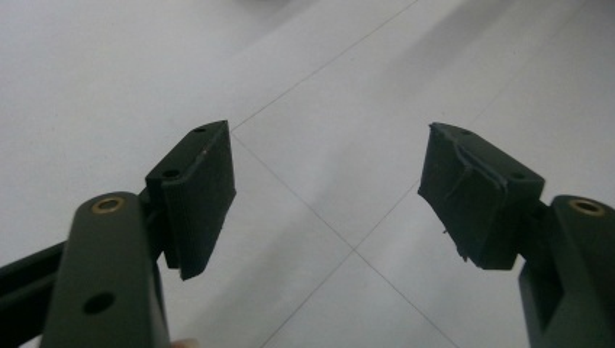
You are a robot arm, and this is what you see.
range to pixel x=274, y=138 (m): 0.17
estimated 3D distance, pixel x=593, y=112 to pixel x=212, y=263 (m): 0.23
nearest to cam (pixel x=212, y=263|pixel x=593, y=112): pixel x=212, y=263
pixel x=109, y=81 depth value (m): 0.19
distance camera to pixel x=493, y=80 (m): 0.20
